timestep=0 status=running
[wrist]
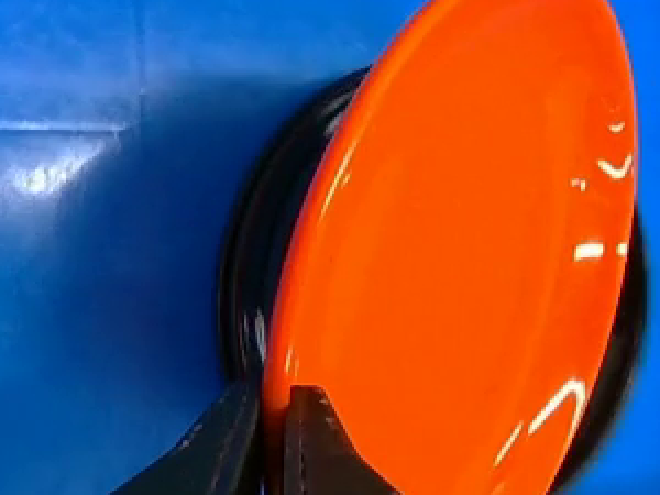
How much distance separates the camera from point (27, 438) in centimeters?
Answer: 22.4 centimetres
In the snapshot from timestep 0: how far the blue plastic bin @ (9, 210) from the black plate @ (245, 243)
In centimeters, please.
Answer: 6.2 centimetres
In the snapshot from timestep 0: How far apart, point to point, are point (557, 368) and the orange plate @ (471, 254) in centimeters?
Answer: 5.3 centimetres
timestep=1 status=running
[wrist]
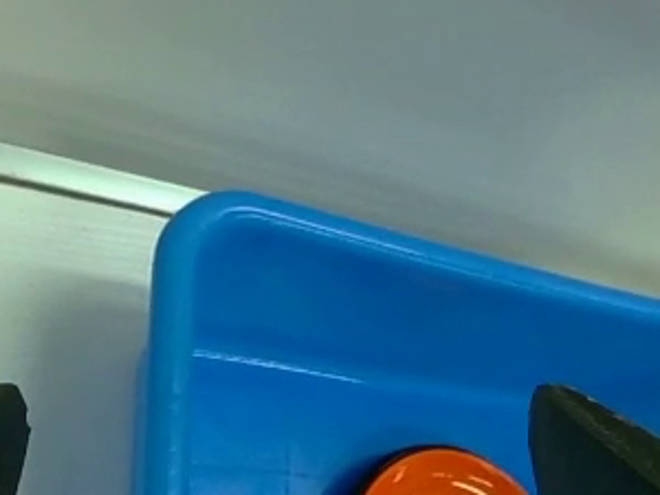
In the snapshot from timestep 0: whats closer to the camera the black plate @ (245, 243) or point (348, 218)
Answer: point (348, 218)
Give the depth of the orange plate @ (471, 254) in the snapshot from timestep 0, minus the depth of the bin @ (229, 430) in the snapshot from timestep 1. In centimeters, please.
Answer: -28.9 centimetres
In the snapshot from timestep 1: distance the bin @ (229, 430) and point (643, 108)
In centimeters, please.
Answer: 28.8 centimetres
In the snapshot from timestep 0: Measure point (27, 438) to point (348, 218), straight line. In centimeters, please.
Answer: 12.8 centimetres
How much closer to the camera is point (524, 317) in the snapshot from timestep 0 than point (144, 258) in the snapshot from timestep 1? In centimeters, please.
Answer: 28.4 centimetres
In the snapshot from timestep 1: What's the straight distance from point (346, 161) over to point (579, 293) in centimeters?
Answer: 15.5 centimetres
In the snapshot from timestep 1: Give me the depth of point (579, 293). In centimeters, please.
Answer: 47.8 centimetres
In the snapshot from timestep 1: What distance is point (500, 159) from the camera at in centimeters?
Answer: 52.3 centimetres
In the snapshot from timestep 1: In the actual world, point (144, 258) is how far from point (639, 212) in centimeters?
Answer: 33.3 centimetres
